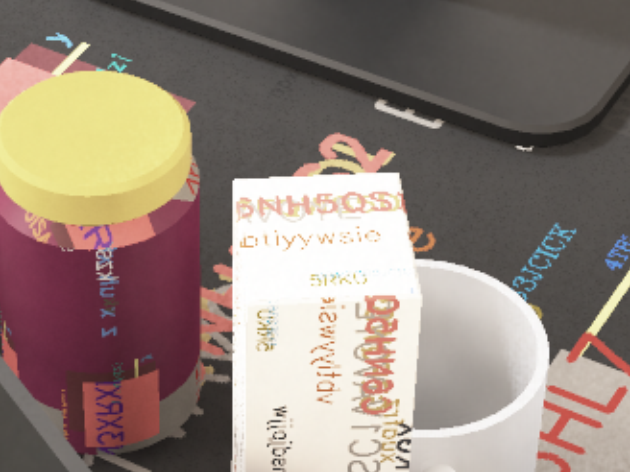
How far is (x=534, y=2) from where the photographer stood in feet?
3.096

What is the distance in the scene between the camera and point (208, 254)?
85.0cm

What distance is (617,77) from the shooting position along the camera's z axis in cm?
91.1

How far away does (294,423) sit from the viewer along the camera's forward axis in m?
0.570
